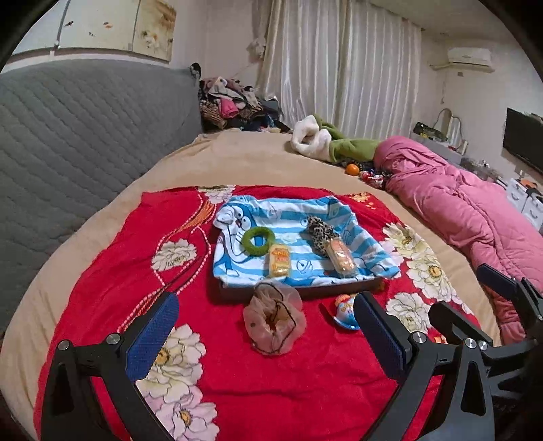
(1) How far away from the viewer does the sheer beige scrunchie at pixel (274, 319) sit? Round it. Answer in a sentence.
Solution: Measured from the camera, the sheer beige scrunchie at pixel (274, 319) is 29 cm away.
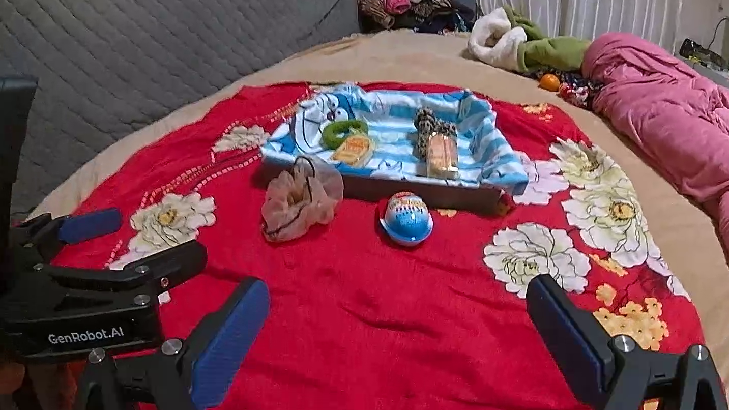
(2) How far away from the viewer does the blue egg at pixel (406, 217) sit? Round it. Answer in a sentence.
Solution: Measured from the camera, the blue egg at pixel (406, 217) is 30 cm away.
